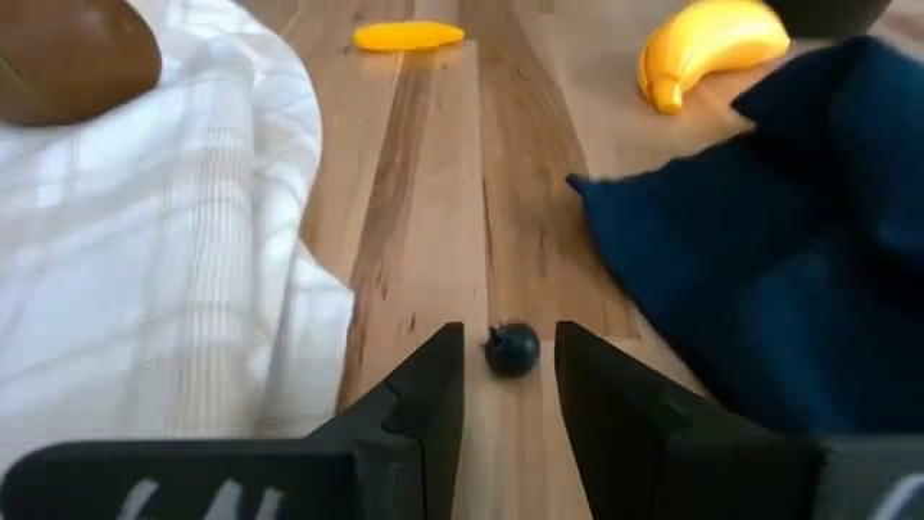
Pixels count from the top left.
Question: At what distance from the camera does the tiny dark cherry appear, in centimeters? No need to be exact. Answer in a sentence.
Answer: The depth of the tiny dark cherry is 12 centimetres.

